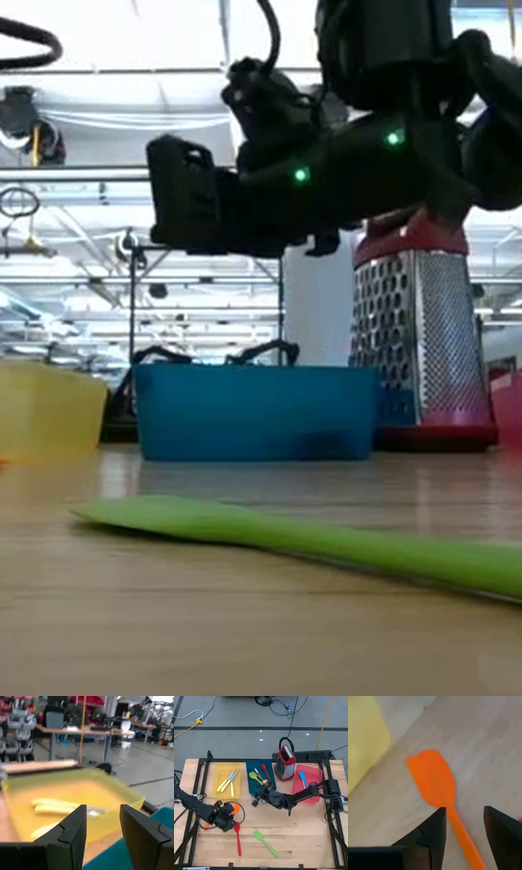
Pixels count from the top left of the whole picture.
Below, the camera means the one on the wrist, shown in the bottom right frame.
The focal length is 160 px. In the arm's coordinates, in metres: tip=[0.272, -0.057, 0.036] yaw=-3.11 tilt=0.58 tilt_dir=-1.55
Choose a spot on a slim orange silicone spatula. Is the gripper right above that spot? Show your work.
Slim orange silicone spatula: at (438, 794)
Where the gripper would land: (459, 814)
Gap right in the picture ≈ -0.020 m
Gap up in the picture ≈ 0.020 m
Picture right, in the arm's axes = (cos(yaw), sin(yaw)) = (cos(-3.11), sin(-3.11)) = (-1.000, -0.032)
Picture up, in the arm's axes = (-sin(yaw), cos(yaw)) = (0.032, -1.000)
Move = gap right * picture right + gap up * picture up = -0.020 * (-1.000, -0.032) + 0.020 * (0.032, -1.000) = (0.021, -0.019) m
New position = tip + move = (0.272, -0.057) + (0.021, -0.019) = (0.293, -0.076) m
Distance to move = sqrt(0.021^2 + (-0.019)^2) = 0.028 m
Lined up (within 0.02 m)? 0.028 >= 0.02, so no
